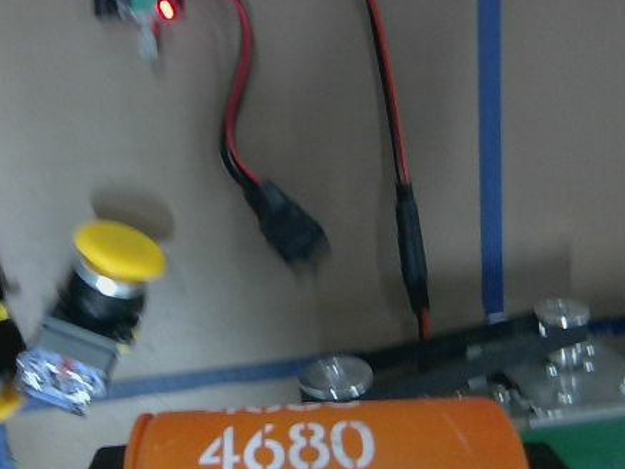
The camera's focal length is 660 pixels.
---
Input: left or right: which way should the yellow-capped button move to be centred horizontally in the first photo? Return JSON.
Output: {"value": "right"}
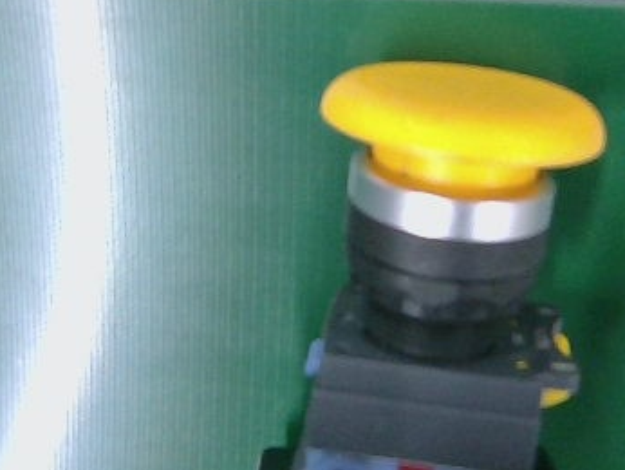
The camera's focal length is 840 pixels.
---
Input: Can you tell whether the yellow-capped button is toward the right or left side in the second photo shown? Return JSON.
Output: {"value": "right"}
